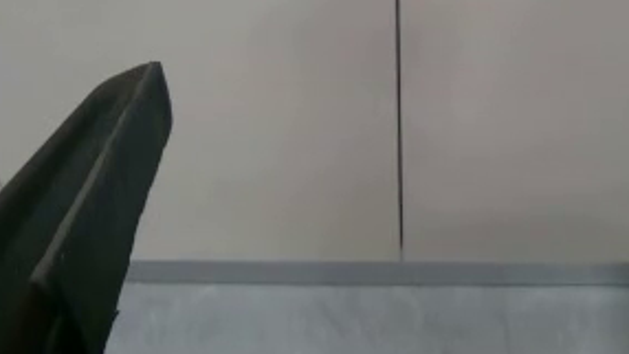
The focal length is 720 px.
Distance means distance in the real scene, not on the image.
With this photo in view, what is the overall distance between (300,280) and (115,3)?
0.433 meters

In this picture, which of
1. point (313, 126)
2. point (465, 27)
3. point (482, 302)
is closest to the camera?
point (465, 27)

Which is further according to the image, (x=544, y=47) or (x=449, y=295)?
(x=449, y=295)

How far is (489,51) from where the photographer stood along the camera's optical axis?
1.911ft

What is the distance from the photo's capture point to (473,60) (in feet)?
1.934

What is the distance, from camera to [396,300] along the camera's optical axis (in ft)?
2.860

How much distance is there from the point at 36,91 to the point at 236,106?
178mm

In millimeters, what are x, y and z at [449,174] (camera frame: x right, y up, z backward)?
(130, 2, -686)

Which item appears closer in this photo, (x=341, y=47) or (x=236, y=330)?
(x=341, y=47)

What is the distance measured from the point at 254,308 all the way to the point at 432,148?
339 mm

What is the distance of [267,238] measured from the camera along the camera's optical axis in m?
0.773

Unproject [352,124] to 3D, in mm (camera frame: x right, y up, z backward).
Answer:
(35, 48, -652)

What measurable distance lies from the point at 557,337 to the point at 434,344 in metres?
0.142

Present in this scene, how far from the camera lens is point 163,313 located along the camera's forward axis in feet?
2.930

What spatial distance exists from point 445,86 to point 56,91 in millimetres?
345

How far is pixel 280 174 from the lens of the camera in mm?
706

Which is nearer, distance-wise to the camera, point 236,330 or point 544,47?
point 544,47

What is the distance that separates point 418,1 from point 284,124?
0.577 feet

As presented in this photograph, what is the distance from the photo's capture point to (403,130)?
0.653 meters

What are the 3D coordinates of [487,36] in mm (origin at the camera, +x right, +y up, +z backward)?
(141, 115, -571)

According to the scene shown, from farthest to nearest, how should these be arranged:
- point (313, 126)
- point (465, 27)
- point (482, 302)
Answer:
point (482, 302), point (313, 126), point (465, 27)

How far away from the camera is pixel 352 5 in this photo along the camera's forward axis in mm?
564

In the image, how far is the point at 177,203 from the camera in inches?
29.30
